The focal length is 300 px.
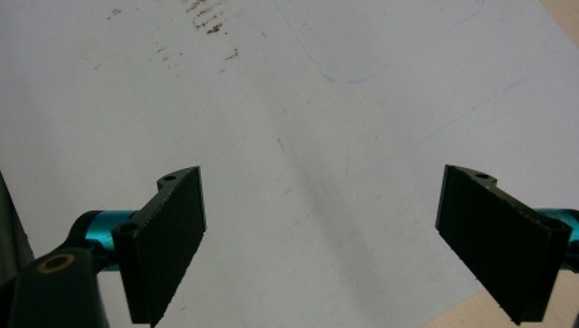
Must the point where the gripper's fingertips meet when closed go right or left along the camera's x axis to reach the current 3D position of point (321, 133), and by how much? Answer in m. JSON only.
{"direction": "right", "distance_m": 0.020}

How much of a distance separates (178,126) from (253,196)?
0.311 feet

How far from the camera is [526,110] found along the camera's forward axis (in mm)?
253

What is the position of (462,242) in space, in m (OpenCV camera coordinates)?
(0.053, 0.024, 0.090)

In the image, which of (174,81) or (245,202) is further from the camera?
(174,81)

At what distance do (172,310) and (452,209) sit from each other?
0.784 feet

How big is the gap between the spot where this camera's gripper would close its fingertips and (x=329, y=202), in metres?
0.14

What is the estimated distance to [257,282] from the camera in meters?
0.25

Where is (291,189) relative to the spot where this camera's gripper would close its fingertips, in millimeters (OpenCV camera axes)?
(-6, 13, 143)

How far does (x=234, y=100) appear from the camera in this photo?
270mm

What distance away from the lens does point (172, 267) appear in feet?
0.26

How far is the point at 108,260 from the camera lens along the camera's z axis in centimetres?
7.0

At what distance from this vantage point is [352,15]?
0.28m

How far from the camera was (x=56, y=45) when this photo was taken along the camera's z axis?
0.29 metres

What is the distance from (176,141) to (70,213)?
0.12m

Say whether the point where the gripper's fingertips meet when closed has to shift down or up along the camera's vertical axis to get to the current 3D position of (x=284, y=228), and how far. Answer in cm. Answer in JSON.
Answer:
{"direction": "down", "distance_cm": 4.6}

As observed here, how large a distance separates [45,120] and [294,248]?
0.864 feet

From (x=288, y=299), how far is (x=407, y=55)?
0.776 feet

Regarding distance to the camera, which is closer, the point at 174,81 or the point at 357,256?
the point at 357,256

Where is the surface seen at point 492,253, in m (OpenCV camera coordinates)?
(0.054, 0.023, 0.077)

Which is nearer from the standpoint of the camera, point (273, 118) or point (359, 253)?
point (359, 253)

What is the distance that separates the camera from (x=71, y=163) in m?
0.27

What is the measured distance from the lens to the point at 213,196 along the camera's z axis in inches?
10.19

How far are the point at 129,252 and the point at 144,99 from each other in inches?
9.84

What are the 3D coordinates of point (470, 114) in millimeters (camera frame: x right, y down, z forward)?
(158, -44, 255)
